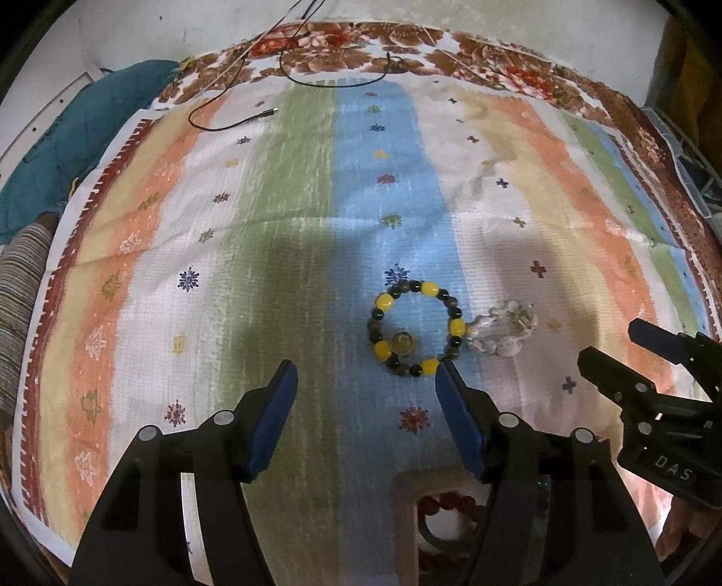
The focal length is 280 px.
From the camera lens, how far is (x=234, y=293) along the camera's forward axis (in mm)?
210

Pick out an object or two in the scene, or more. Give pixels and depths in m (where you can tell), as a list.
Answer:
- yellow-and-dark bead bracelet (415,328)
- pale pink bracelet (503,332)
- striped cloth (252,189): 0.270 m

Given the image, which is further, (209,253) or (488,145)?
(488,145)

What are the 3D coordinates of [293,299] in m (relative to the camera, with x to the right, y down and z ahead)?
(-0.057, 0.001, 0.215)

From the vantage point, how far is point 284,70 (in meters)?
0.429

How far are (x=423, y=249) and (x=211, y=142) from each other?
340 millimetres

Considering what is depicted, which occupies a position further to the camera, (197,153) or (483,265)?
(197,153)

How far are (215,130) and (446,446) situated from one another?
492mm

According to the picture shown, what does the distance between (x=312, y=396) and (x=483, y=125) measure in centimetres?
43.6

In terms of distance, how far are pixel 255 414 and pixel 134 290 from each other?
0.792 ft

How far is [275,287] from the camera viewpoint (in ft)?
0.711

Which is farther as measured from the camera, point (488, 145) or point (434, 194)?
point (488, 145)

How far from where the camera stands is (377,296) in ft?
0.720

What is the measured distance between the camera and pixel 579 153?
0.356m

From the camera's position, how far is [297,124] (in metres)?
0.327

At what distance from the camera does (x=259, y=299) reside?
211 millimetres

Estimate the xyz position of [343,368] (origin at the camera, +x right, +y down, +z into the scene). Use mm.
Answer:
(-16, 50, 193)

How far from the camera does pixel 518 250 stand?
0.239 meters
